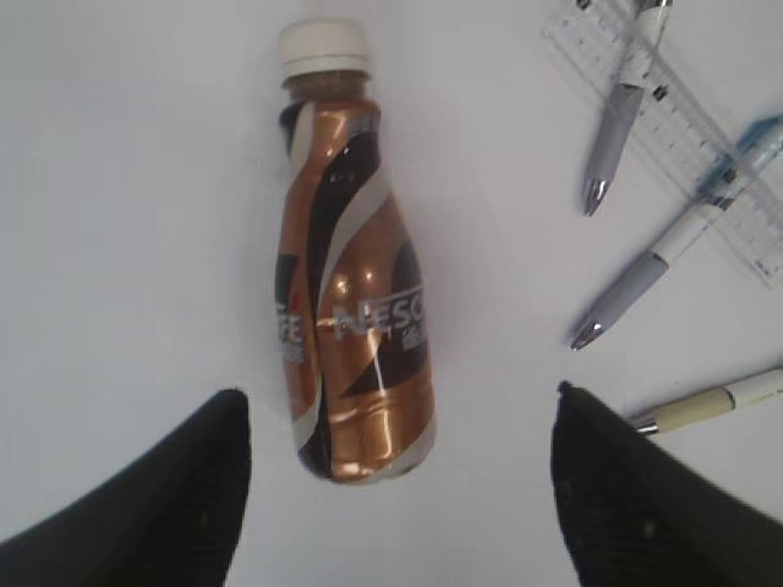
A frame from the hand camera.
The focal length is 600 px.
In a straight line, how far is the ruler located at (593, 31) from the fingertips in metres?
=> about 0.203 m
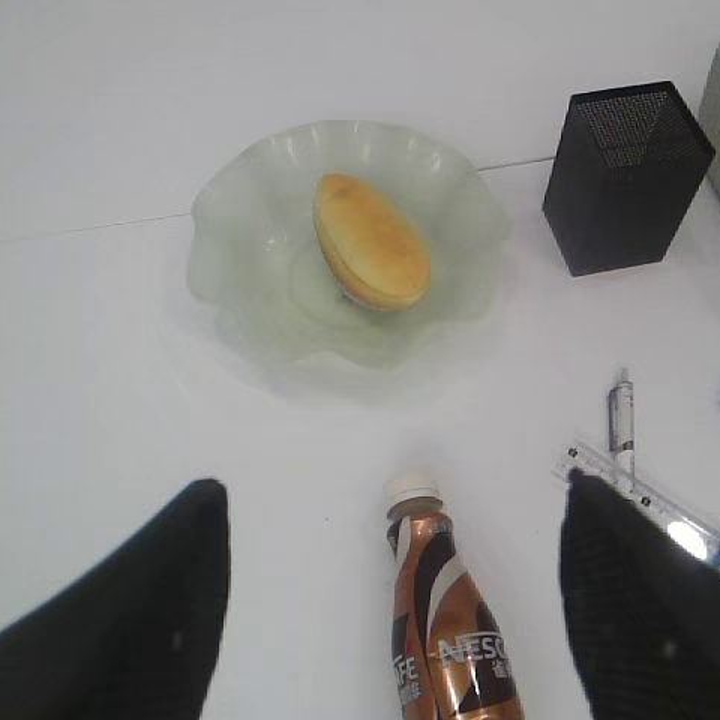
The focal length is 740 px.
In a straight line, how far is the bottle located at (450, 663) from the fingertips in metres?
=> about 0.264 m
